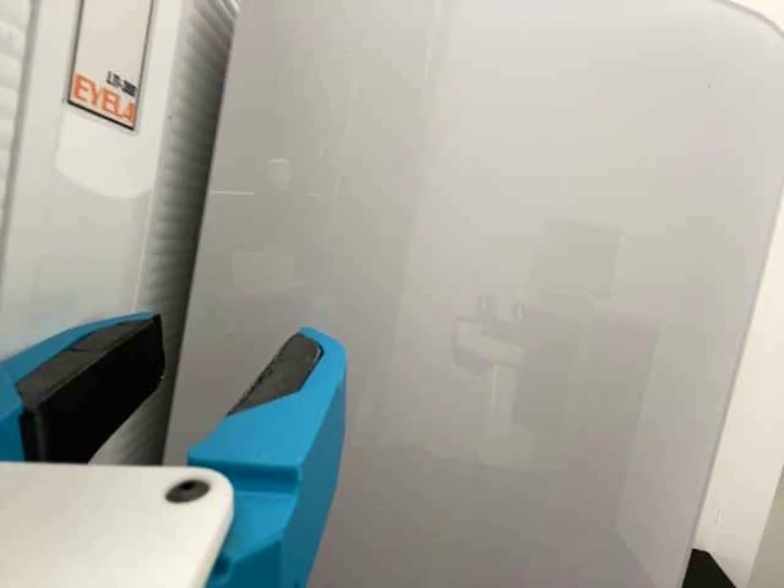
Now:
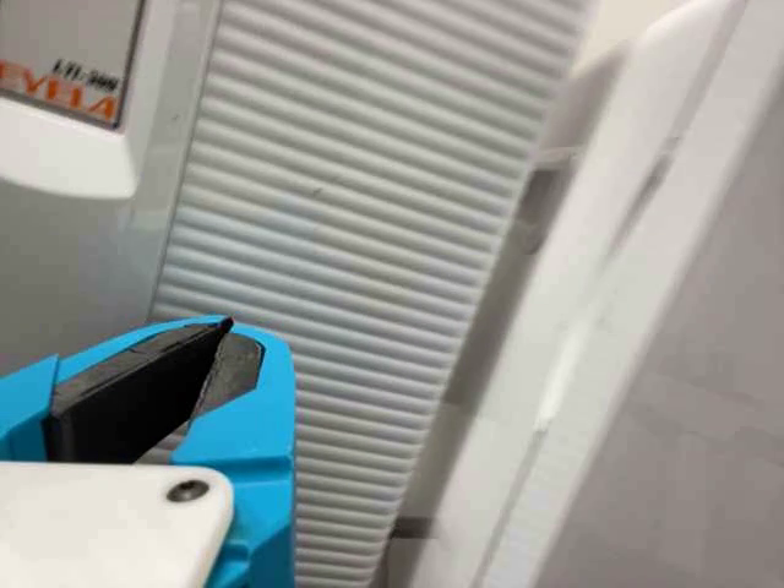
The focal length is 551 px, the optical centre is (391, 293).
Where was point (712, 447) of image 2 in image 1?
[261, 212]
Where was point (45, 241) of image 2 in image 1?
out of view
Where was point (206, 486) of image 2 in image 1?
on the gripper
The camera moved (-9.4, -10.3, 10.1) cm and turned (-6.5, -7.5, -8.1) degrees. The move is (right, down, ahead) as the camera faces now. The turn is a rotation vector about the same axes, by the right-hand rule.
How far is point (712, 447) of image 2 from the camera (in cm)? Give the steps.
Same point in image 1: (261, 212)
Lens distortion: small
Corrected for the turn = (261, 212) rotated by (6.5, 7.5, 8.1) degrees = (350, 137)
Parallax in x = 350 - 712 = -362 px
Pixels from centre = 350 - 391 = -41 px
Depth = (focal length × move right - pixels from centre × move ahead) / parallax = (551 × (-9.4) - (-41) × 10.1) / (-362) = (-5179.4 - (-414.1)) / (-362) = -4765.3 / (-362) = 13.2 cm
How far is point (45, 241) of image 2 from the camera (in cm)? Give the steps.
Same point in image 1: out of view, so can't triangulate
Depth by eye ≈ 17.4 cm
